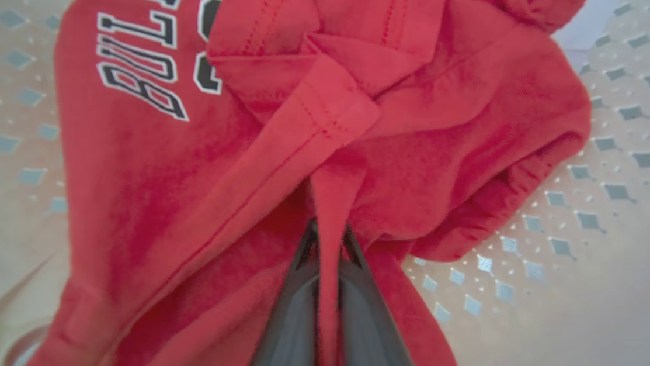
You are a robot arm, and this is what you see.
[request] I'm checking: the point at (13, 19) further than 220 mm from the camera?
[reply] No
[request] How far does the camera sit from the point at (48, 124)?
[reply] About 107 mm
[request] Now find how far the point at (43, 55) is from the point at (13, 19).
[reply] About 14 mm
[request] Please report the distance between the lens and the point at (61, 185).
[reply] About 105 mm
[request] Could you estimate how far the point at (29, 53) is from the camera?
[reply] About 101 mm
